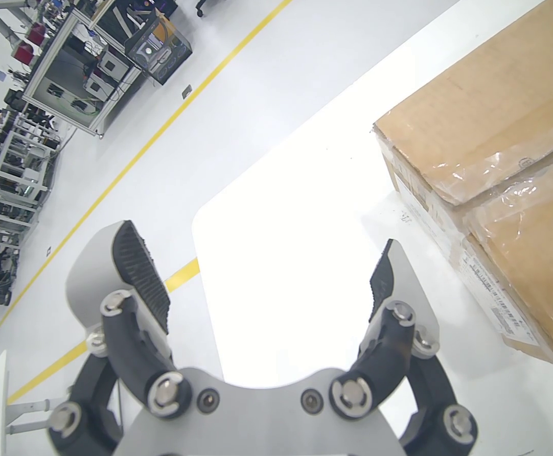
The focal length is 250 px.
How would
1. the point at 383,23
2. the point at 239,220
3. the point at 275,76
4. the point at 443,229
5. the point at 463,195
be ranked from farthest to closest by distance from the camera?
1. the point at 275,76
2. the point at 383,23
3. the point at 239,220
4. the point at 443,229
5. the point at 463,195

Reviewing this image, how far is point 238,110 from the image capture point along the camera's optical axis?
1.656m

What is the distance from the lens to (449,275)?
0.315m

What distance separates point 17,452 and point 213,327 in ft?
11.638

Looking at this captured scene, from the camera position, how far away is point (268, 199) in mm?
501

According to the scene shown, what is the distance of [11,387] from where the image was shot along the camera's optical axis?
244.0cm

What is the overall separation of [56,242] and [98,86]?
76.75 inches

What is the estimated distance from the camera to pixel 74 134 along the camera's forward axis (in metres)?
3.746

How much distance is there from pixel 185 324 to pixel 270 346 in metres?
1.118

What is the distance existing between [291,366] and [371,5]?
72.04 inches

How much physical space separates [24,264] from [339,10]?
5.015 m

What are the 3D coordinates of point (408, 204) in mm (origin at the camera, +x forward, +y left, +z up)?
(342, -181, 32)

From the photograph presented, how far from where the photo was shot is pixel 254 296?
452 millimetres

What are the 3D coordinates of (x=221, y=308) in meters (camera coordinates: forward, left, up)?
(0.482, 0.109, -0.161)

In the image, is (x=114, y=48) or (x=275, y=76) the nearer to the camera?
(x=275, y=76)

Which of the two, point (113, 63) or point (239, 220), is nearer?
point (239, 220)

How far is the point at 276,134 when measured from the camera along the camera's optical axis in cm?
140.9

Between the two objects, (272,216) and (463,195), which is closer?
(463,195)

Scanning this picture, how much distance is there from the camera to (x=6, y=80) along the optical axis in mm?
3859

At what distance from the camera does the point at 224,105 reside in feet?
5.751

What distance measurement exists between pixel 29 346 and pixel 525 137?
13.099 ft

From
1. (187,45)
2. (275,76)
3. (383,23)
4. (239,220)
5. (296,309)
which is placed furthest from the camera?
(187,45)

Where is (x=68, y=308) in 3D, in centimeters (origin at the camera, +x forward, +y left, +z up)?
(214.7, 199.0, -77.3)
